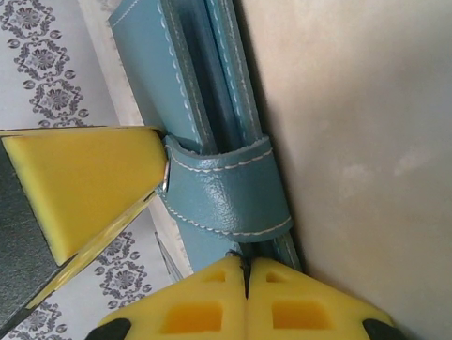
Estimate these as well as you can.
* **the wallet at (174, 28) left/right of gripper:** left
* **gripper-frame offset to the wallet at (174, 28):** left by 1.6 cm, then up by 5.9 cm, then forward by 1.1 cm
